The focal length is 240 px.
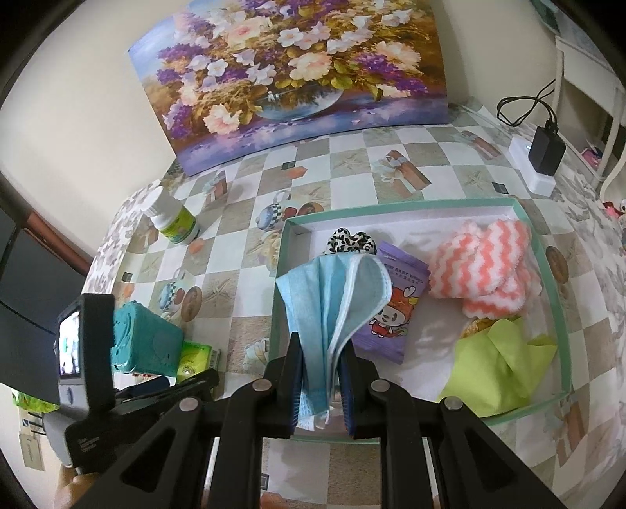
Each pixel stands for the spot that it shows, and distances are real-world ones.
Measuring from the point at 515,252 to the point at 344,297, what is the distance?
5.96 inches

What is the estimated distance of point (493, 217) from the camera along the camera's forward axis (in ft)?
0.779

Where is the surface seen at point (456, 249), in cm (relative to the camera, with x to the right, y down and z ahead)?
(12.3, -2.3, 18.7)

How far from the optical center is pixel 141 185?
609mm

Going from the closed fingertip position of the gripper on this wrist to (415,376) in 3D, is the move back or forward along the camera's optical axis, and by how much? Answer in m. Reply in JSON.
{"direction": "forward", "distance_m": 0.064}

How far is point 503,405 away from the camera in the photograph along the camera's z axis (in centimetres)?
14.2

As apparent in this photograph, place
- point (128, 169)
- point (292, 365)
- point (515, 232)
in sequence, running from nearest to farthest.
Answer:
point (292, 365) → point (515, 232) → point (128, 169)

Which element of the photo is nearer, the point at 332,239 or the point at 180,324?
the point at 332,239

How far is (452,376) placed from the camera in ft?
0.582

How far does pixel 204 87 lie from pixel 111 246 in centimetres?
49.1

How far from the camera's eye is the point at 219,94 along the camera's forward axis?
13.65 inches

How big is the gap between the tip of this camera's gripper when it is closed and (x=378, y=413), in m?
0.065

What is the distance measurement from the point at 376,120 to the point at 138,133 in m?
0.634

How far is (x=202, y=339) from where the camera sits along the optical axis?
0.276 m

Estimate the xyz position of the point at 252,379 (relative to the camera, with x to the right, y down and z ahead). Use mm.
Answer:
(-70, 113, 236)

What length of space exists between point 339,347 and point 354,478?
16.5 centimetres

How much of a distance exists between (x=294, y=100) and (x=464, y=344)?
0.463 metres

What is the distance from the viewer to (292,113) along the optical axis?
383mm

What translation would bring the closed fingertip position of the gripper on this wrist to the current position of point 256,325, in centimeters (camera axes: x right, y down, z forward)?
(-7.1, 2.0, 13.6)

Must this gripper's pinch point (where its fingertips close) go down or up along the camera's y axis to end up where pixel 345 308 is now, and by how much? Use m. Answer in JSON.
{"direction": "up", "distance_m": 0.022}

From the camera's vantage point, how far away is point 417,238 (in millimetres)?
256

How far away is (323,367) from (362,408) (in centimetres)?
3.5

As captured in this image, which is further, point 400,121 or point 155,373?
point 400,121

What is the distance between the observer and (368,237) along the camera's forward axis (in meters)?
0.245

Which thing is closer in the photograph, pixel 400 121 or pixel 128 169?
pixel 400 121

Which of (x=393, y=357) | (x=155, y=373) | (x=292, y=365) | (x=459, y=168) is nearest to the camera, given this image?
(x=292, y=365)

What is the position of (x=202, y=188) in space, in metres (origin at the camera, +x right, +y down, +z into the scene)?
(-0.244, -0.186, 0.446)
